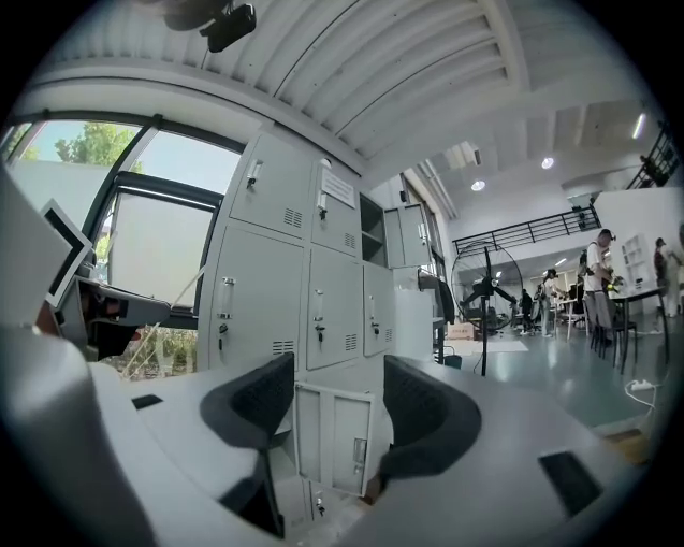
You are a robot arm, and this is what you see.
the point at (276, 143) distance to camera = 54.3 cm
camera-to-point at (440, 314) distance = 208.3 cm
distance camera to the point at (297, 417) = 41.3 cm
the point at (256, 313)/the point at (439, 186) farther from lens = The point at (439, 186)
camera depth of the point at (315, 299) = 55.2 cm
the point at (256, 207) camera distance = 45.9 cm
the point at (256, 207) → the point at (256, 313) length = 32.5 cm
